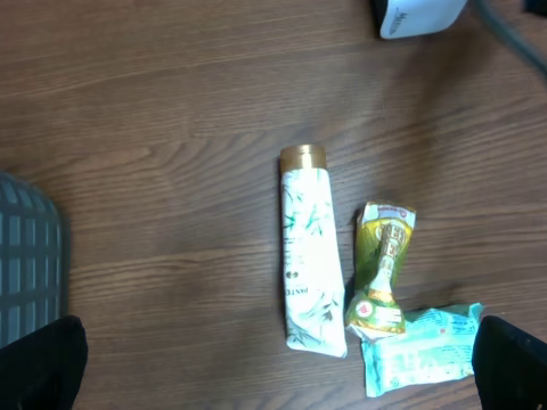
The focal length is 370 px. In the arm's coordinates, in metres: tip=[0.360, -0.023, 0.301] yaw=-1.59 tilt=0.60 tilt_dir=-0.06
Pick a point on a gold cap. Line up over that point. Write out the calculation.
Gold cap: pixel (300, 157)
Where the gripper would land: (262, 278)
Error right in the image ≈ 0.036 m
Error up in the image ≈ 0.123 m
Image right, in the arm's axes = (cos(yaw), sin(yaw)) = (cos(-1.59), sin(-1.59)) = (-0.019, -1.000)
Image up, in the arm's axes = (-sin(yaw), cos(yaw)) = (1.000, -0.019)
Move = error right · image right + error up · image up = 0.036 · (-0.019, -1.000) + 0.123 · (1.000, -0.019) = (0.122, -0.038) m
Goal = tip + move = (0.360, -0.023) + (0.122, -0.038) = (0.482, -0.061) m
Distance to move = √(0.122² + (-0.038)²) = 0.128 m
Lined up before moving (within 0.02 m)? 0.128 ≥ 0.02, so no
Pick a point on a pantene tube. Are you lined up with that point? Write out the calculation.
Pantene tube: pixel (312, 271)
Where the gripper would land: (262, 278)
Error right in the image ≈ 0.048 m
Error up in the image ≈ 0.009 m
Image right, in the arm's axes = (cos(yaw), sin(yaw)) = (cos(-1.59), sin(-1.59)) = (-0.019, -1.000)
Image up, in the arm's axes = (-sin(yaw), cos(yaw)) = (1.000, -0.019)
Move = error right · image right + error up · image up = 0.048 · (-0.019, -1.000) + 0.009 · (1.000, -0.019) = (0.008, -0.048) m
Goal = tip + move = (0.360, -0.023) + (0.008, -0.048) = (0.368, -0.071) m
Distance to move = √(0.008² + (-0.048)²) = 0.049 m
Lined up (within 0.02 m)? 0.049 ≥ 0.02, so no
